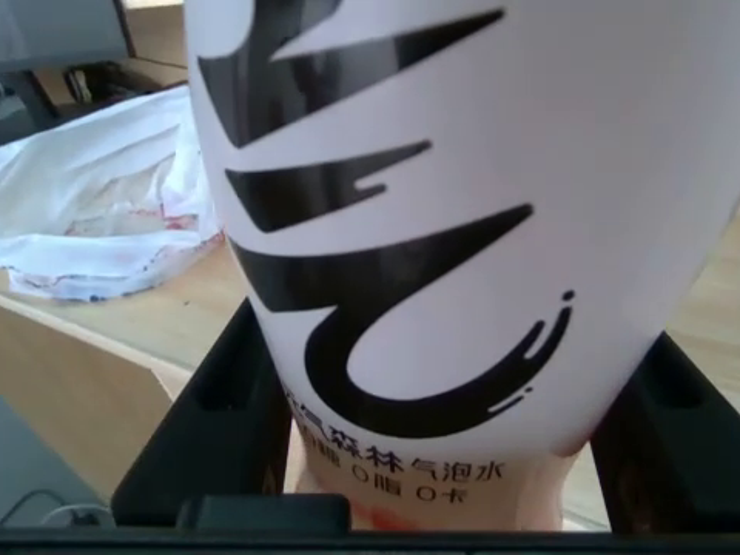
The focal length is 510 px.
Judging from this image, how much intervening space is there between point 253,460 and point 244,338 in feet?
0.093

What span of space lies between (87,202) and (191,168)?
0.422ft

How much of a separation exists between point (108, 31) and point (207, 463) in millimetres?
753

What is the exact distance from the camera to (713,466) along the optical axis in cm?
6.9

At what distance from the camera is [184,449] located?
7.6 centimetres

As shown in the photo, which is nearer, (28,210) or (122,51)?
(28,210)

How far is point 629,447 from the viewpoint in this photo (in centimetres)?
8.3

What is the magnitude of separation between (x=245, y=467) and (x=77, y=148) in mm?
525

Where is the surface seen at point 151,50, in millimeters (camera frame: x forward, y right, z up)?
(761, -323, 339)

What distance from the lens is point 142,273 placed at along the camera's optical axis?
391mm

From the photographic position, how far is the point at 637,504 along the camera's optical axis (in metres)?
0.080

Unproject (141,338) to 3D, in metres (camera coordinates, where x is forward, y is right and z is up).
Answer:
(0.381, -0.169, -0.045)

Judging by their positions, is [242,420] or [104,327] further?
[104,327]

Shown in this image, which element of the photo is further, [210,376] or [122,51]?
[122,51]

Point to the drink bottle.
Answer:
[491, 184]

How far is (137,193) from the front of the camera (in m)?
0.537

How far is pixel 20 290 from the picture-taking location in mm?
415

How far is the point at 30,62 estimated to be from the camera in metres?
0.714
